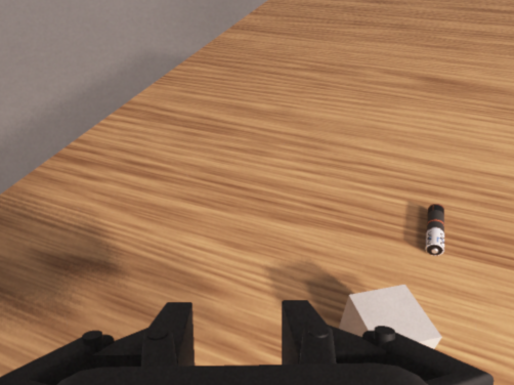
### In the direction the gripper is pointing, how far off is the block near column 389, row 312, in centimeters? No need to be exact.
approximately 6 cm

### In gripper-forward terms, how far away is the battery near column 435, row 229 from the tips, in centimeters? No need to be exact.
approximately 14 cm

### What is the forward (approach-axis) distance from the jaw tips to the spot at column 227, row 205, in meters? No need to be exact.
approximately 0.18 m

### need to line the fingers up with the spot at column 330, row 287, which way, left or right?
right

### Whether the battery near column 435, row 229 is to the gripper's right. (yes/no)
yes

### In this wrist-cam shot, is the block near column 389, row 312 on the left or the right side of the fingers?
right

